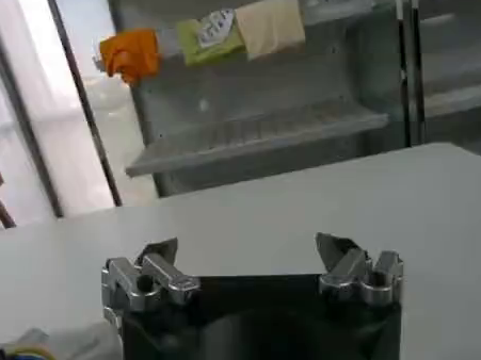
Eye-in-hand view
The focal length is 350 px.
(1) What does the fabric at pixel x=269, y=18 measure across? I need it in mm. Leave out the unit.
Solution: 185
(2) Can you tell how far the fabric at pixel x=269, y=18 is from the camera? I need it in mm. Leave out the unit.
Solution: 1080
